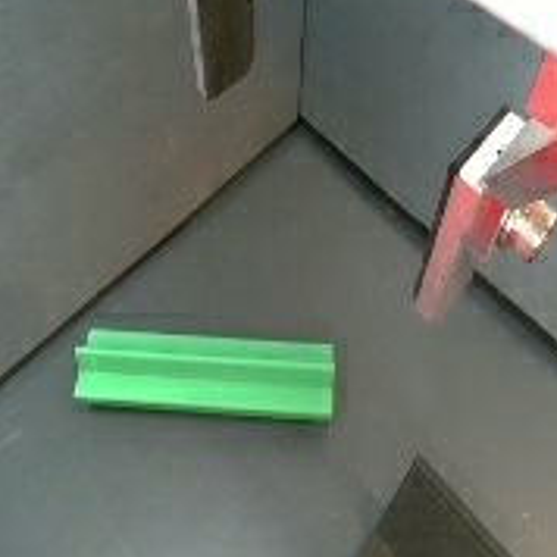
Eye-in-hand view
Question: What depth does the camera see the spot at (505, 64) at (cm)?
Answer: 32.4 centimetres

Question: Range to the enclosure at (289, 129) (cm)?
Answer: 41.2 centimetres

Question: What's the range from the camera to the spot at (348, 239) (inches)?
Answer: 14.2 inches

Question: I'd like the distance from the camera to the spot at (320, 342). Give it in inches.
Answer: 12.7 inches

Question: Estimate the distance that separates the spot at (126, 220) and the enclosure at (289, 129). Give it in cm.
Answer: 14.9 centimetres

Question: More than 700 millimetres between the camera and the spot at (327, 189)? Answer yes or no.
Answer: No

